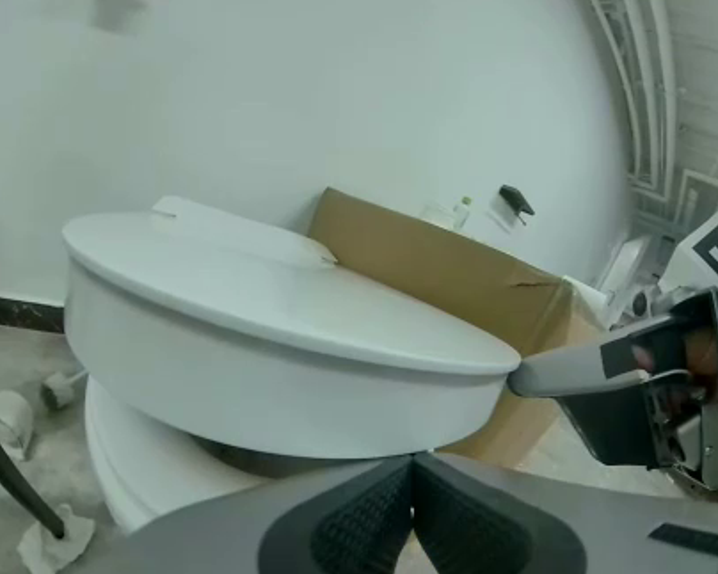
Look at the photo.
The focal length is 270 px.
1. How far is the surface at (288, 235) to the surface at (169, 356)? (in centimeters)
62.1cm.
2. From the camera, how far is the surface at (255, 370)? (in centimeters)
8.0cm.
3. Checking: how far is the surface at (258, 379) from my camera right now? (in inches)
3.2in.
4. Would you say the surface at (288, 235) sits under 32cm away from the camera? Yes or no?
No.
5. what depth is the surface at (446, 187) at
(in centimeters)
111.2cm.
